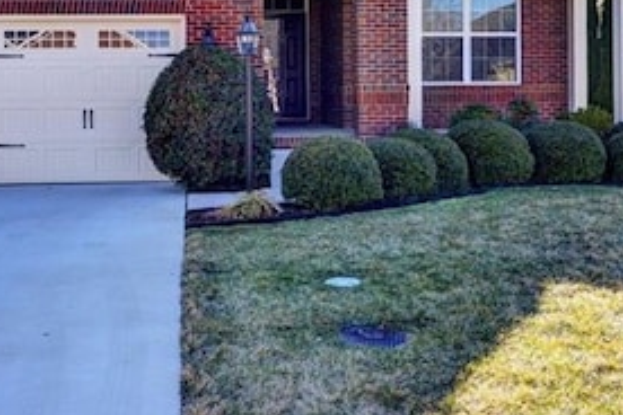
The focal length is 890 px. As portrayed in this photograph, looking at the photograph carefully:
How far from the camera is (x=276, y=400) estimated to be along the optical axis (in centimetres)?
454

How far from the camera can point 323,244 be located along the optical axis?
8.05 metres

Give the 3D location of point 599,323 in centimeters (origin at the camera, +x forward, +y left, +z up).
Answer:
(574, -177, -70)

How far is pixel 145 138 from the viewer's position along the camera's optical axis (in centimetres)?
1176

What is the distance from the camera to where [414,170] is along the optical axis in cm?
1062

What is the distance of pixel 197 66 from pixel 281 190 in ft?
6.04

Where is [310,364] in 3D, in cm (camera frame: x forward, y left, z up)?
(502, 1, -85)

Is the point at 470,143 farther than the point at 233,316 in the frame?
Yes

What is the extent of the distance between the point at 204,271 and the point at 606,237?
11.8 ft

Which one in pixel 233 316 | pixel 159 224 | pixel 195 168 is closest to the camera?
pixel 233 316

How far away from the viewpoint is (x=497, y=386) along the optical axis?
469 cm

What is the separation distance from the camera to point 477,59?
16198 millimetres

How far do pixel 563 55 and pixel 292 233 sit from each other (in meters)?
9.49

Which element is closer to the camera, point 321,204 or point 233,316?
point 233,316

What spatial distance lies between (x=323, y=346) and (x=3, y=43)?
809cm

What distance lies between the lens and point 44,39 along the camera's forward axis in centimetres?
1166

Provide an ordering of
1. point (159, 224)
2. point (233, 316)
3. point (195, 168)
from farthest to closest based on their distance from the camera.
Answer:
point (195, 168) > point (159, 224) > point (233, 316)

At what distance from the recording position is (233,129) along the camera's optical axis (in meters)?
10.8

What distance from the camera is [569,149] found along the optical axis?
1200cm

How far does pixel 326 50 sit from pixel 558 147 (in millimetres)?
6452

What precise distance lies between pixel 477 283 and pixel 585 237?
191 cm

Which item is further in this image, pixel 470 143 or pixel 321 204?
pixel 470 143

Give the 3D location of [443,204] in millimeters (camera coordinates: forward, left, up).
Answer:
(10155, -1470, 56)
